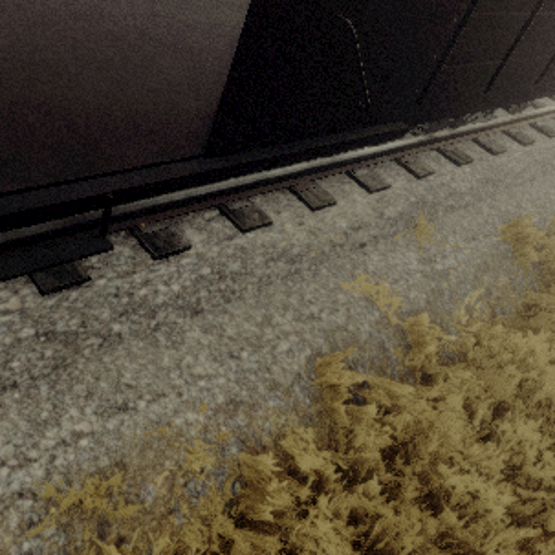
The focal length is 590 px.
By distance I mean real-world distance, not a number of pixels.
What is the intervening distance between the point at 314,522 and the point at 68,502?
168 centimetres

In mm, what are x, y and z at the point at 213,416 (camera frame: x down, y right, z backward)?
(1004, -491, -4306)

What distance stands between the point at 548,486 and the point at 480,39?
156 inches

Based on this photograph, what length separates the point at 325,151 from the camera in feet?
15.8

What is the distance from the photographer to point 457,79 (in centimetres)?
591

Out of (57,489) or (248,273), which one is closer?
(57,489)

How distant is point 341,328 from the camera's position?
17.8 ft

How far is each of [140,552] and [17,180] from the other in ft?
7.85

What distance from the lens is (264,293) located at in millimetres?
5386

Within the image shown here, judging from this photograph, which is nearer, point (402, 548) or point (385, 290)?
point (402, 548)

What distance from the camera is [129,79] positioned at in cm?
447

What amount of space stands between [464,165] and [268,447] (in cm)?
566

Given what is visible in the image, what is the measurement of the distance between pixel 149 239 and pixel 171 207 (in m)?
0.47

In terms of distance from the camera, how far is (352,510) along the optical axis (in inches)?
177

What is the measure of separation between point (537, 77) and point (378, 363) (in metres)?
4.36

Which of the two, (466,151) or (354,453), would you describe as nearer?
(354,453)

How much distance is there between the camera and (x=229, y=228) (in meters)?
5.66

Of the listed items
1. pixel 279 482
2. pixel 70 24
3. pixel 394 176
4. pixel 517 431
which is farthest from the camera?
pixel 394 176

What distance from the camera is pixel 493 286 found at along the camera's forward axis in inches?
277

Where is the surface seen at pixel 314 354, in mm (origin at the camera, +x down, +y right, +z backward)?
(642, 280, -5104)

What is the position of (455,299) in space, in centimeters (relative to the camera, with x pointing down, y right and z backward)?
(21, 184, -652)

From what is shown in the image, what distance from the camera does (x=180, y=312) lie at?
15.8 feet

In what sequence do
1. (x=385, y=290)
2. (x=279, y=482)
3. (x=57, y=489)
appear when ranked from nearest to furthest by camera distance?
(x=57, y=489)
(x=279, y=482)
(x=385, y=290)
